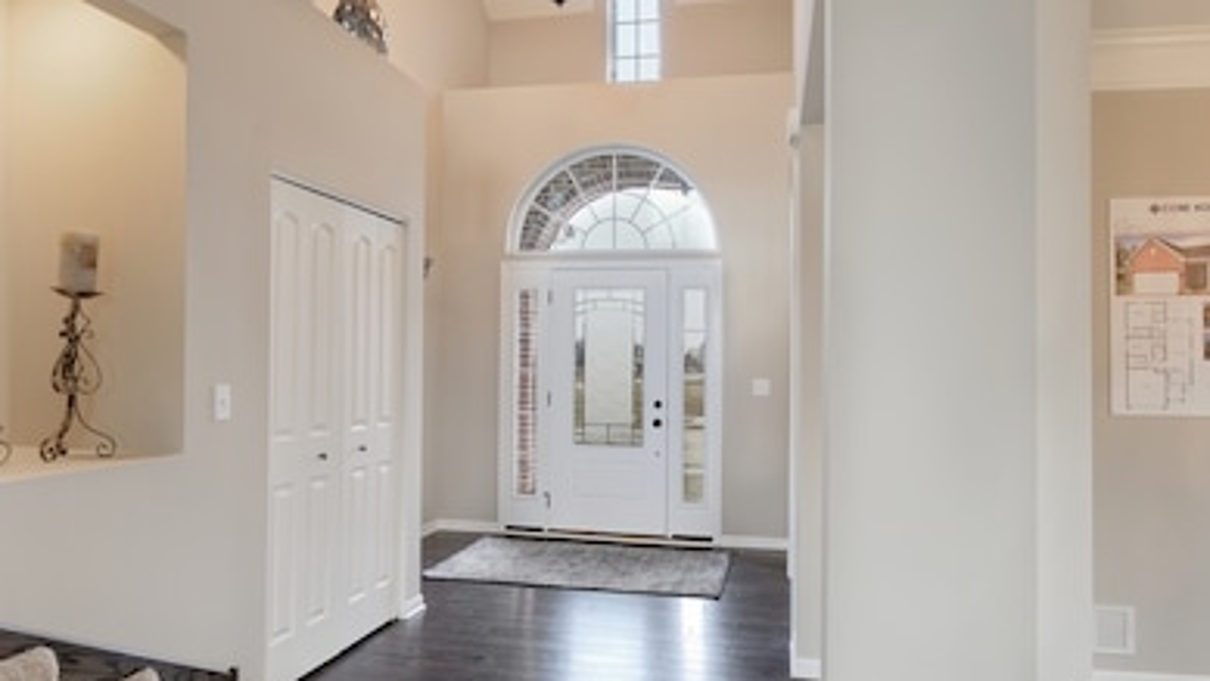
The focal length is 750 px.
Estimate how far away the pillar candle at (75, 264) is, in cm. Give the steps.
Edge pixels: (77, 232), (77, 296)
True size ≈ 21.3 cm
Size in pixels = 296 - 232 = 64 px
Depth = focal length · true size / size in pixels = 750 · 21.3 / 64 = 249.6 cm
